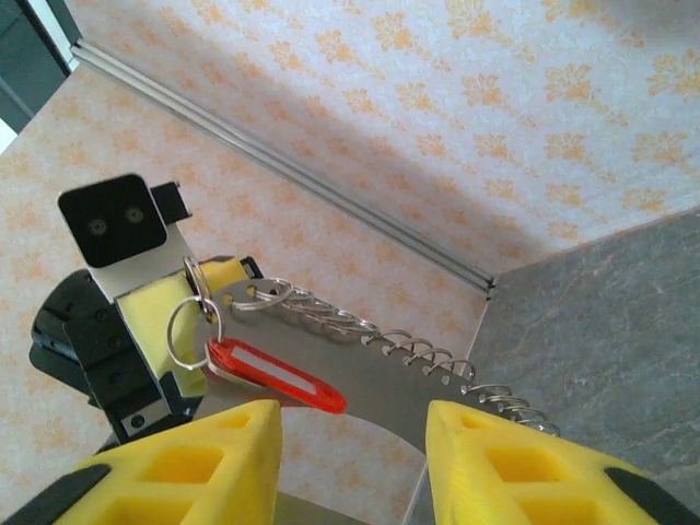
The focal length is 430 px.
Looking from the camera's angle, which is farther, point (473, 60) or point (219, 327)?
point (473, 60)

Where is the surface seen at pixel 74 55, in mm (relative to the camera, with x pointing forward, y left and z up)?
(799, 528, 385)

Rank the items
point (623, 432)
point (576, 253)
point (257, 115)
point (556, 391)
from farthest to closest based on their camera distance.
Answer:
point (257, 115)
point (576, 253)
point (556, 391)
point (623, 432)

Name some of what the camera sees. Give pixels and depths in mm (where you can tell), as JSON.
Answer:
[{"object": "keyring", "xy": [184, 328]}, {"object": "chain", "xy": [383, 334]}, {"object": "key", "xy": [279, 381], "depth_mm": 144}]

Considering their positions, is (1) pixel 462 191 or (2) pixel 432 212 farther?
(2) pixel 432 212

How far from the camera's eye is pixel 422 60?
1.631ft

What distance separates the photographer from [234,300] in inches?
5.91

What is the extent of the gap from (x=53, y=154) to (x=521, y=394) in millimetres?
895

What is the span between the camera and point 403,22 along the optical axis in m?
0.463

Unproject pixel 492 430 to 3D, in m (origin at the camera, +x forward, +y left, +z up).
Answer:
(0.075, -0.024, -0.030)

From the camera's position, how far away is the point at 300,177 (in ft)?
2.838

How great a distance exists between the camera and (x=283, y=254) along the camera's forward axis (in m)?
0.847

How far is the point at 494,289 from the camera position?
0.850 meters

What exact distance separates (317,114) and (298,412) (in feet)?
1.747

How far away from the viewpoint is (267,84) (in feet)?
2.212

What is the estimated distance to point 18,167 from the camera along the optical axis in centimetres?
75.5

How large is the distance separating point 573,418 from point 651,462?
110mm

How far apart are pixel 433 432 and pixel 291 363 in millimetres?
76
